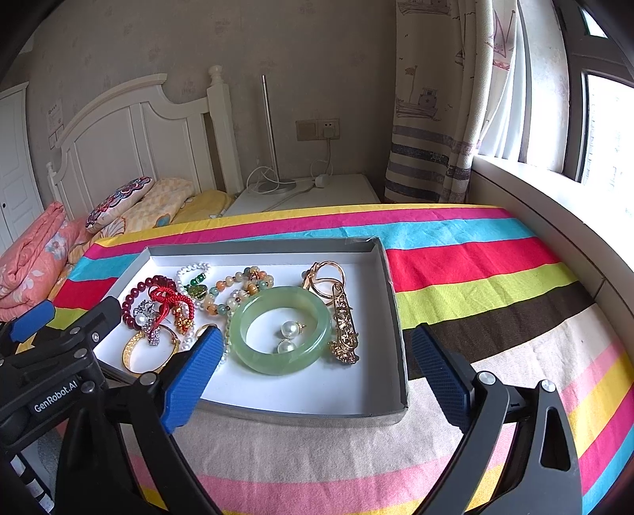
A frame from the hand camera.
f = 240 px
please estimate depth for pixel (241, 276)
23.9 centimetres.

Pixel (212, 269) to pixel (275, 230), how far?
10.6 centimetres.

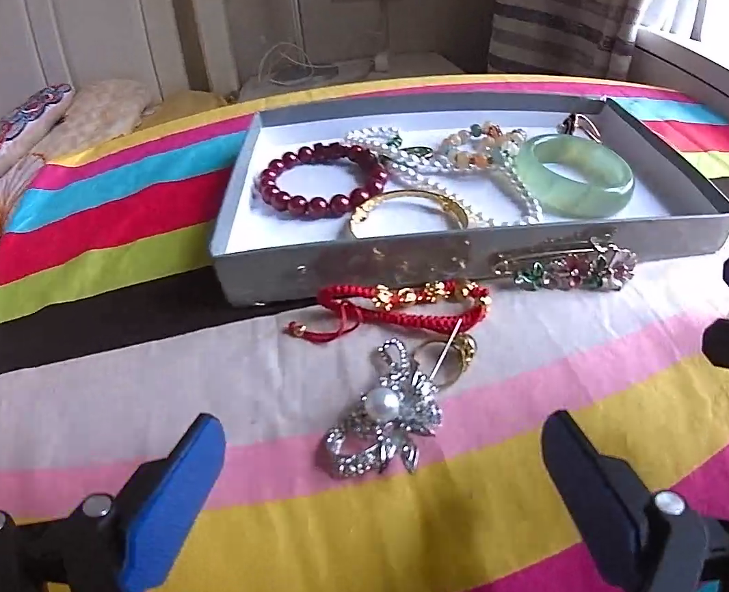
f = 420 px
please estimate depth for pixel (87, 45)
74.2 centimetres.

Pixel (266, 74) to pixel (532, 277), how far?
93.6 centimetres.

